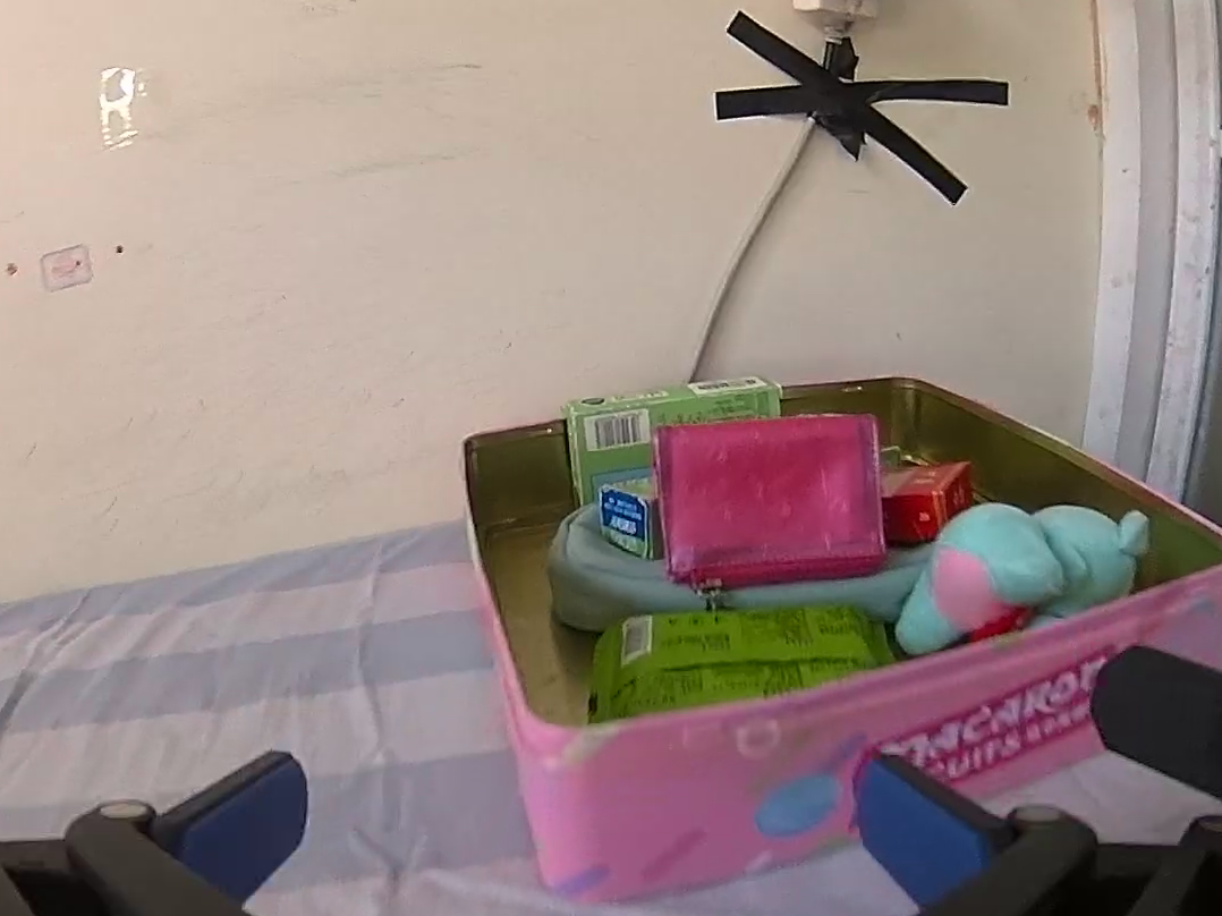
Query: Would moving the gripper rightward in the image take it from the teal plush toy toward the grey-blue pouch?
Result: no
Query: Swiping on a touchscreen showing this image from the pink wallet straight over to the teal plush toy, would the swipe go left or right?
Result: right
